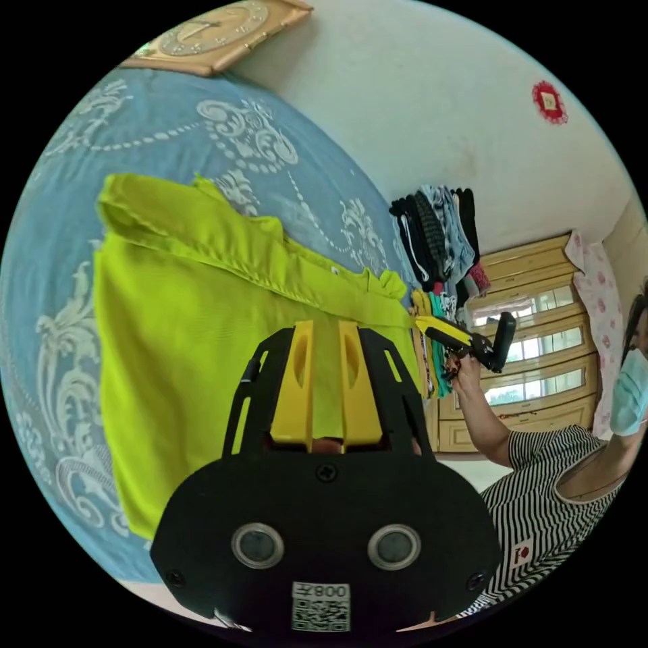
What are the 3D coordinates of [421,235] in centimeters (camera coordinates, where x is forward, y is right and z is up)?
(80.2, 46.1, 46.7)

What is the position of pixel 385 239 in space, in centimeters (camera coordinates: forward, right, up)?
(73.1, 24.4, 38.5)

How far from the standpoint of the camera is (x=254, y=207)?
24.7 cm

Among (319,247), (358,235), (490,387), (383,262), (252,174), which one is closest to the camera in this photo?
(252,174)

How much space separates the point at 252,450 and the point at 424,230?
1.022 meters

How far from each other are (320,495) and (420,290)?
0.823 metres

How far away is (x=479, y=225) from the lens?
1.108 metres

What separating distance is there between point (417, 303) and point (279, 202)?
0.651m

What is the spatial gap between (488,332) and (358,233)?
74.75 inches

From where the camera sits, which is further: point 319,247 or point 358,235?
point 358,235

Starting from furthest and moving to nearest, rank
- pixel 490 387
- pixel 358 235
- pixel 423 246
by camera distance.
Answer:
pixel 490 387 > pixel 423 246 > pixel 358 235

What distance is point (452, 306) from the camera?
27.10 inches

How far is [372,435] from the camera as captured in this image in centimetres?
6.3

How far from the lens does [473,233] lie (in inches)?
25.79

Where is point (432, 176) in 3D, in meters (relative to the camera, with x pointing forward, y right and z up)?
(0.727, 0.563, 0.829)

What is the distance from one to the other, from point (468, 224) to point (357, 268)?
702 millimetres

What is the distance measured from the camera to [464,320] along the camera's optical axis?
5.132 feet

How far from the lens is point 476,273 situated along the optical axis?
3.928 ft

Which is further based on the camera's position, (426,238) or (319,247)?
(426,238)

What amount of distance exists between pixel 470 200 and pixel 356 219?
2.271 ft

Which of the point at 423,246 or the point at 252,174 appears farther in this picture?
the point at 423,246

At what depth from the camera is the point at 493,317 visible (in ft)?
4.986

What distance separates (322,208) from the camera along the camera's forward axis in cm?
39.1
